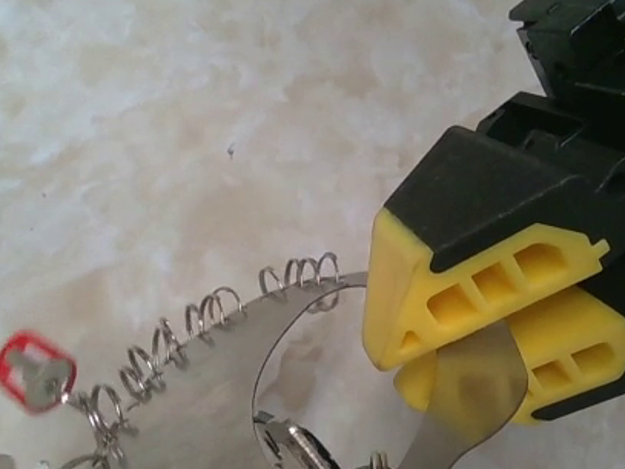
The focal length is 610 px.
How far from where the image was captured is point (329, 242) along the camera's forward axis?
0.351 metres

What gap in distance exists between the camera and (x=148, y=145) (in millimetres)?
316

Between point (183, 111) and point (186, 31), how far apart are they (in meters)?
0.043

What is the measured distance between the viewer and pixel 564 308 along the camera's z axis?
153 mm

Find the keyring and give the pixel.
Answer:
(174,439)

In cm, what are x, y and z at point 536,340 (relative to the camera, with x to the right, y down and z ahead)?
(5.8, 2.7, 15.0)

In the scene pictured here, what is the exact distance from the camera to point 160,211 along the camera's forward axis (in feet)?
1.031

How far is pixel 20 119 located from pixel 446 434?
0.794 ft

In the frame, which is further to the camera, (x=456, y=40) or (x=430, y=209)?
(x=456, y=40)

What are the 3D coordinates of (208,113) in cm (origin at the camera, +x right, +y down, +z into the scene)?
(-5.4, -6.3, 33.1)

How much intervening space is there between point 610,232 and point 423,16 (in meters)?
0.306

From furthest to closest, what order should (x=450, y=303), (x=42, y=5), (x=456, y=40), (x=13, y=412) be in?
(x=456, y=40) > (x=42, y=5) > (x=13, y=412) > (x=450, y=303)

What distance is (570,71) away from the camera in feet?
0.456

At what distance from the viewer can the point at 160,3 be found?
32.8 centimetres

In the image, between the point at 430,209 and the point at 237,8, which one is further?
the point at 237,8

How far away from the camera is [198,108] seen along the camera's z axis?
0.329 m

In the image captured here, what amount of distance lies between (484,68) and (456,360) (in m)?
0.308

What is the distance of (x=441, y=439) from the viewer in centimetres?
15.2
